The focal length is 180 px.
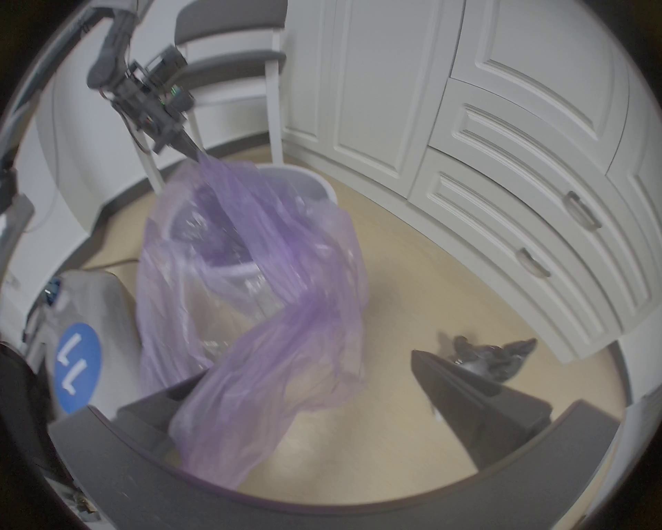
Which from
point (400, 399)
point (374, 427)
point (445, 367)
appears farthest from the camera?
point (400, 399)

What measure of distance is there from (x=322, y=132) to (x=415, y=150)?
40.0 cm

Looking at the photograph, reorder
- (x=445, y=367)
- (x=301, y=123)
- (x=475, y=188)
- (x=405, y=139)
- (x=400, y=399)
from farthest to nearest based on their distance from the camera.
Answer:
1. (x=301, y=123)
2. (x=405, y=139)
3. (x=475, y=188)
4. (x=400, y=399)
5. (x=445, y=367)

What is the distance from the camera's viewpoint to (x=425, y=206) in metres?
0.485

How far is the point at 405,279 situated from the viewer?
446 millimetres

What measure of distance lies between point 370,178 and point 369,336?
0.521m

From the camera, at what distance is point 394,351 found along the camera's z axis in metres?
0.335

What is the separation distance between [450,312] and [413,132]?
0.483 m

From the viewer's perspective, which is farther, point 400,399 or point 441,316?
point 441,316

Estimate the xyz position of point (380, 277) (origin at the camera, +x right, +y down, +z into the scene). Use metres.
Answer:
(0.125, 0.029, 0.446)

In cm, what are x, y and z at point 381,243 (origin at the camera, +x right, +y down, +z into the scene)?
(15.2, -6.6, 51.9)

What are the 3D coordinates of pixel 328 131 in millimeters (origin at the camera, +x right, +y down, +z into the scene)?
(-10, -521, 595)

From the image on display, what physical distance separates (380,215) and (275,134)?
416 mm

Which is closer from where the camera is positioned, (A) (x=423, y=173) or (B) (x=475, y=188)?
(B) (x=475, y=188)

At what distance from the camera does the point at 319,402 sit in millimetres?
267

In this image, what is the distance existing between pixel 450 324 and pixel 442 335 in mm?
41

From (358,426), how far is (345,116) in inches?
32.84

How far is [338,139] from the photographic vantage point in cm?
58.8

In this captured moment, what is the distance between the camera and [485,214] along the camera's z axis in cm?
35.6

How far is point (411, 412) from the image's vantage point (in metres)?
0.260

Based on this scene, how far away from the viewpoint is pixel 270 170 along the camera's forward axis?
0.903ft

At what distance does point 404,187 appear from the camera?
1.666 feet

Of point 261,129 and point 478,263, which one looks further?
point 261,129
